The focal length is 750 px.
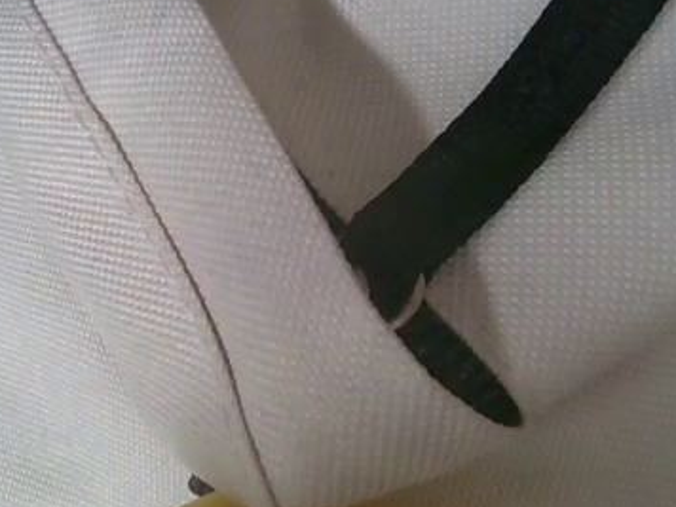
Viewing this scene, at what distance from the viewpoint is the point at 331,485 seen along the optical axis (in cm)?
8.6

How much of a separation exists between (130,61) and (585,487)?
3.42 inches

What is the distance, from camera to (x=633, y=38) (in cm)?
10.1

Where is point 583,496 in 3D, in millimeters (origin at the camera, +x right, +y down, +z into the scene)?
(35, 35, 113)

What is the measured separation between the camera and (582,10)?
10.1 cm

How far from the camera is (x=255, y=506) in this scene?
80mm

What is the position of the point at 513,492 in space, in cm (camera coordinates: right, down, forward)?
(2.5, 3.5, 11.1)

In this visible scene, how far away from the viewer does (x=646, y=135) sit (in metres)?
0.10

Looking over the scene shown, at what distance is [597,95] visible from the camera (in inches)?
3.96

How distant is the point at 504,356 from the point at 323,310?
25 millimetres

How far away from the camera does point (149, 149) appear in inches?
3.45

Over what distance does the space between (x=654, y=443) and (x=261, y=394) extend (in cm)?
6.2

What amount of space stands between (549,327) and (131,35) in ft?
0.20

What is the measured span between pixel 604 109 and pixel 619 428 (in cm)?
4.6

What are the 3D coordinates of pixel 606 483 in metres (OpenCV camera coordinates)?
(0.039, 0.033, 0.113)

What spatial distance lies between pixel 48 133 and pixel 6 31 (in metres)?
0.02

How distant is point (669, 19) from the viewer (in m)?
0.10

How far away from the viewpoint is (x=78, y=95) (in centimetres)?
8.9
